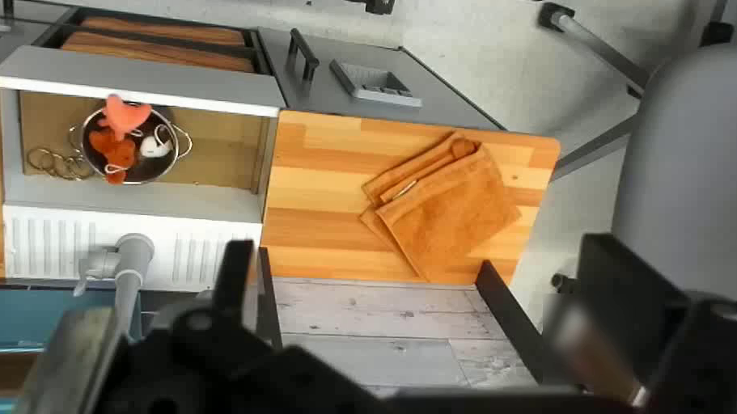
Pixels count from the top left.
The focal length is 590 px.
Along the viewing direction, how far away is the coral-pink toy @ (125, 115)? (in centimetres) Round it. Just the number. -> 70
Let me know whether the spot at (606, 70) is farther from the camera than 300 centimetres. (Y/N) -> N
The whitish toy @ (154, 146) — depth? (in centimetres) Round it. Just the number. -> 76
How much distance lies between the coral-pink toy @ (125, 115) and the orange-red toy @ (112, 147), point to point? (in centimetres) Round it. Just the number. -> 7
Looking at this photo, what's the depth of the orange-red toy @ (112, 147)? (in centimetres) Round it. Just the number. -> 75
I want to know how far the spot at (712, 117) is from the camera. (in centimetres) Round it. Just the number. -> 85
